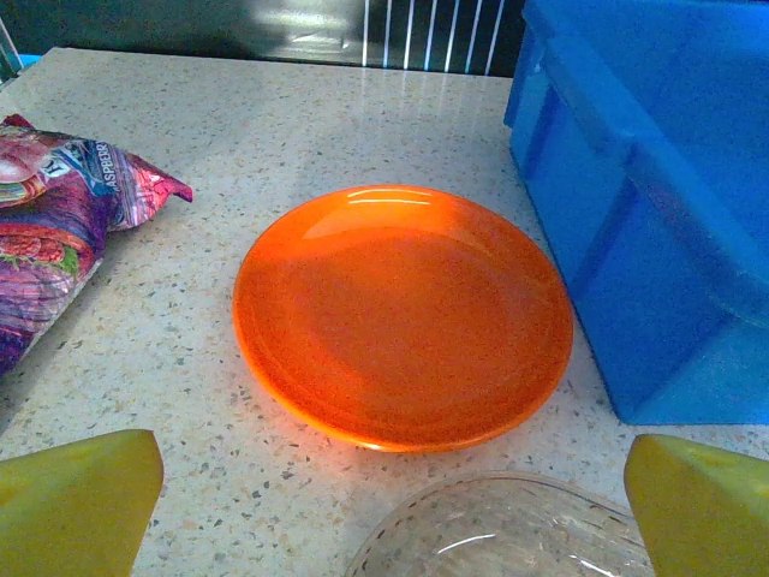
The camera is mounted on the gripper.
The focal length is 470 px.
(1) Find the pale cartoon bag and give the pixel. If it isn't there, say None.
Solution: None
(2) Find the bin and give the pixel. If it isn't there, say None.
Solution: (625,216)
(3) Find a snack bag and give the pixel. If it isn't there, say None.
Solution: (54,228)
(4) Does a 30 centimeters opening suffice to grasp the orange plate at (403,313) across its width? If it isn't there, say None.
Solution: yes
